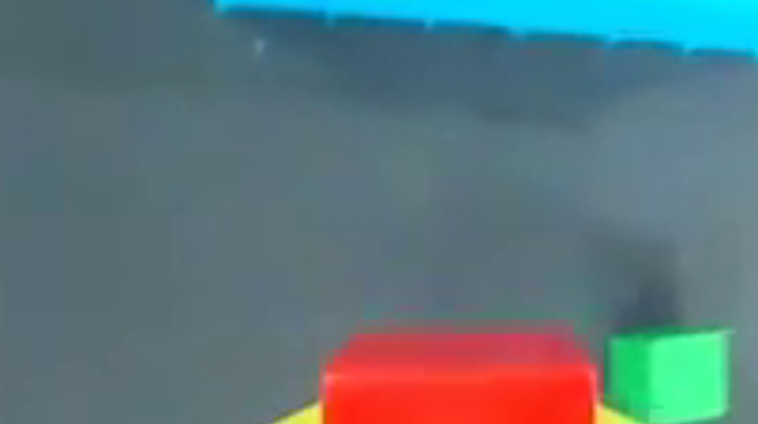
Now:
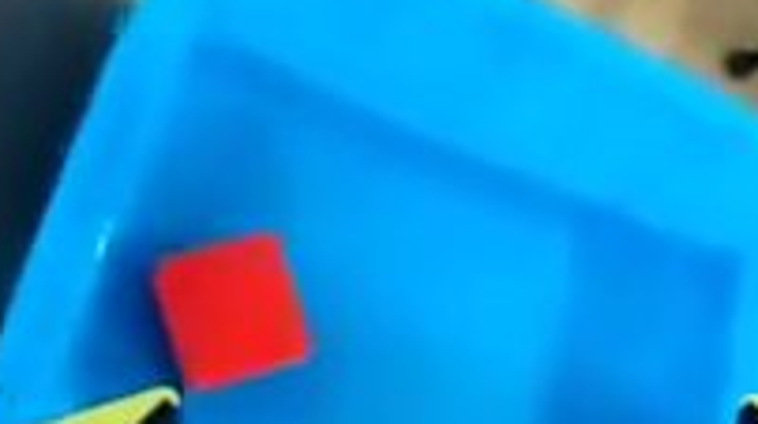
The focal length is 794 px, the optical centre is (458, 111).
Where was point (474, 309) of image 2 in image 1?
out of view
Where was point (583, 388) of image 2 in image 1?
out of view
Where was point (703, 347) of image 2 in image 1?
out of view
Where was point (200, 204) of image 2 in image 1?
out of view
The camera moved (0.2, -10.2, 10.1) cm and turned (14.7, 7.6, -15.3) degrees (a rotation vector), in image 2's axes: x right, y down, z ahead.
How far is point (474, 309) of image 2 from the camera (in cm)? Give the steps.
Same point in image 1: out of view, so can't triangulate
Depth by eye ≈ 22.8 cm
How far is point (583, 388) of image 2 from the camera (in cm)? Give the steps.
Same point in image 1: out of view, so can't triangulate
Depth by eye ≈ 23.5 cm
